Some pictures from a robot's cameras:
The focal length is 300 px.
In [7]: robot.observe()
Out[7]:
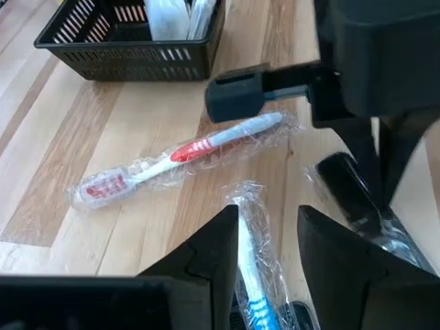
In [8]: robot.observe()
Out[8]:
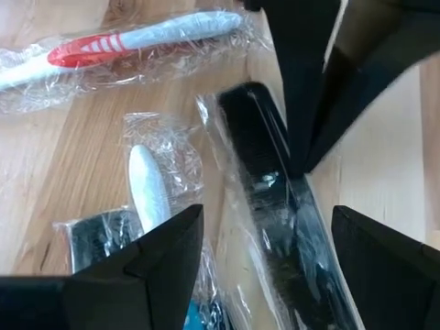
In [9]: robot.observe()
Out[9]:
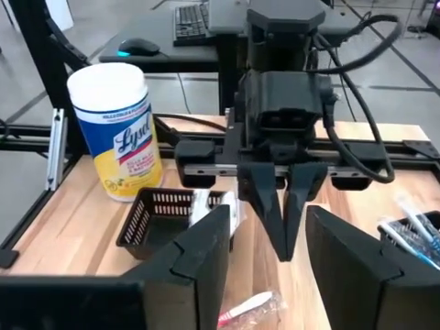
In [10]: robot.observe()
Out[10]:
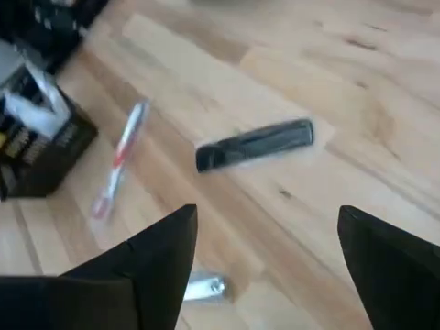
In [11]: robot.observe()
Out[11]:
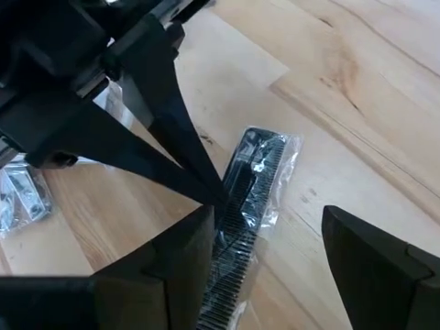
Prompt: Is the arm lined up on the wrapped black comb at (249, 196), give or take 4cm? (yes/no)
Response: yes

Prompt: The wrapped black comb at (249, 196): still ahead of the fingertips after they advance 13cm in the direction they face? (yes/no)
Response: no

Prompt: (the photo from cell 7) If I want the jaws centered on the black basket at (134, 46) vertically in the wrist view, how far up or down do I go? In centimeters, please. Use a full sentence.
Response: In the eye-in-hand camera, the up/down gap between the gripper's aim and the black basket at (134, 46) is 6.2cm up.

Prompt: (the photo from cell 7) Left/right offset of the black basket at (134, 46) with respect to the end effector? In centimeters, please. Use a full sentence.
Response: Measured left/right from the fingertips, the black basket at (134, 46) sits 9.5cm left.

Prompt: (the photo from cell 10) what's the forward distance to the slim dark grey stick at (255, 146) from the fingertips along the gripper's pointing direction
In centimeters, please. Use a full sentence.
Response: Ignoring sideways offset, the slim dark grey stick at (255, 146) is ahead of the fingertips along the tool axis by 18.9cm.

